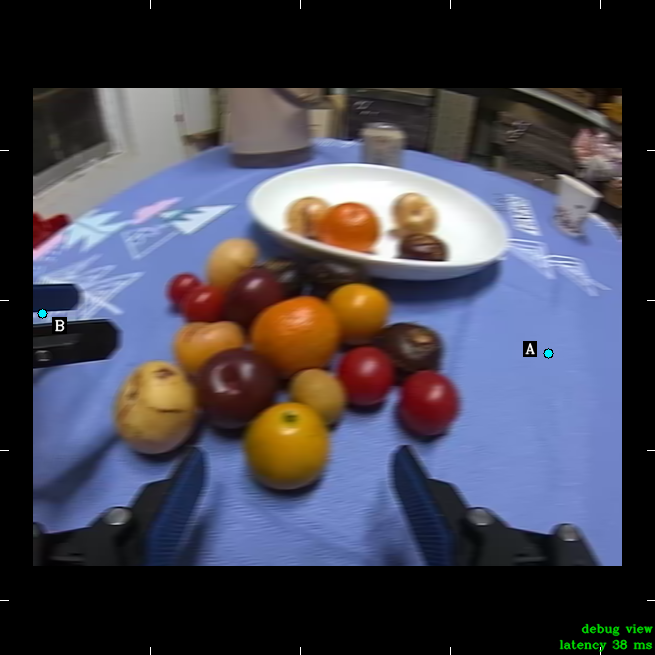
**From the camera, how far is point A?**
Relative to the camera, point A sits at a depth of 0.206 m.

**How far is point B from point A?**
Taking depth into account, point B and point A are 0.447 m apart.

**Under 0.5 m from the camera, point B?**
Yep.

